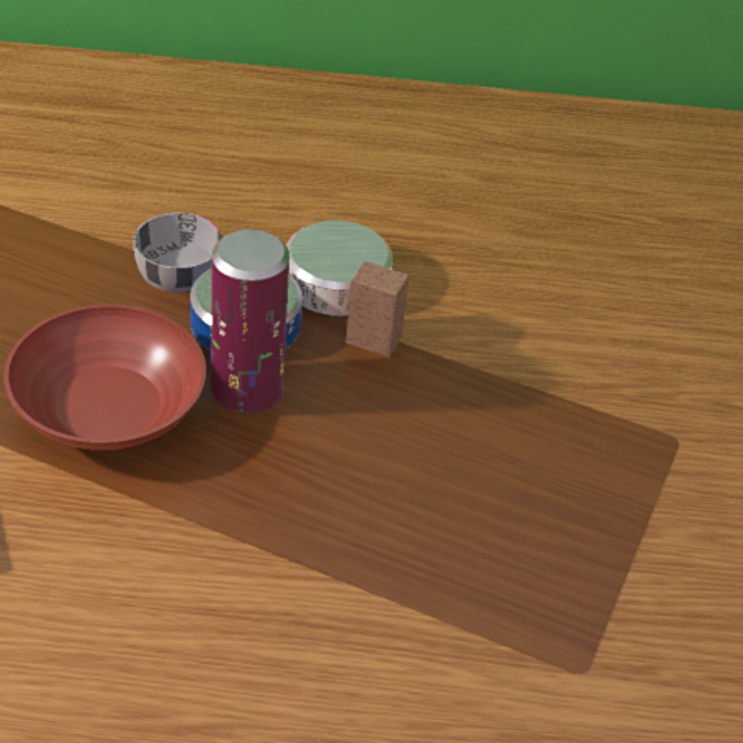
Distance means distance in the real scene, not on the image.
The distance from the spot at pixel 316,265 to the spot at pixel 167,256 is 5.1 in.
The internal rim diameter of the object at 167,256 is 2.6 in.
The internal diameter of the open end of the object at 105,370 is 5.3 in.
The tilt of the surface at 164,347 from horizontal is 46°.
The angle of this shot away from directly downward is 47°.
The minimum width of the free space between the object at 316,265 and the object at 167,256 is 2.0 in.
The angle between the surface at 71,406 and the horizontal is 0°.
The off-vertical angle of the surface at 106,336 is 47°.
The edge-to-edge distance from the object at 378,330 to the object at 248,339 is 2.6 in.
